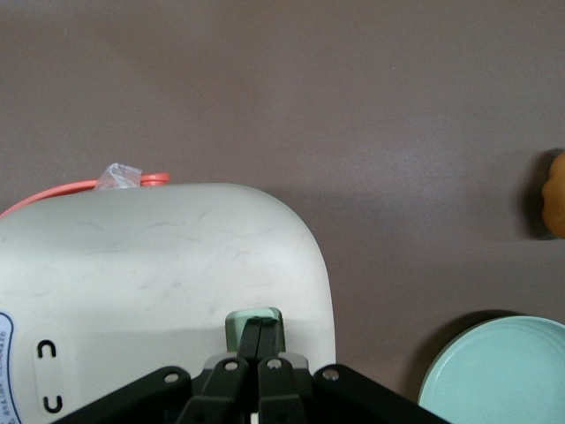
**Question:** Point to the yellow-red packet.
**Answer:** not in frame

**Question:** What's the depth of the small pale green button in this frame (mm)? Just the number.
**Answer:** 153

